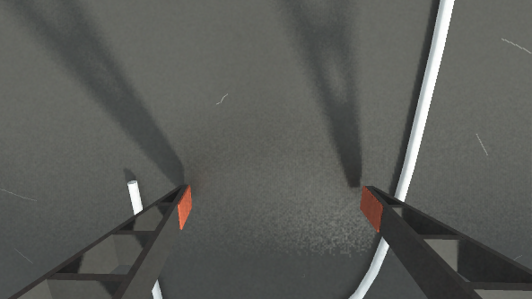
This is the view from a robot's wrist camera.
Q: To reach the surface at column 88, row 158, how far do I go left or right, up or down, forward or back, in inches? No need to be exact.
A: left 4 inches, up 1 inch and forward 0 inches
Q: Across and up/down, how far is the surface at column 502, row 100 from where the TCP is pointing, in inches? No need to be exact.
A: right 4 inches and up 2 inches
Q: How far is the surface at column 502, row 100 from where the picture was taken, in inches? No need to be exact.
A: 4 inches
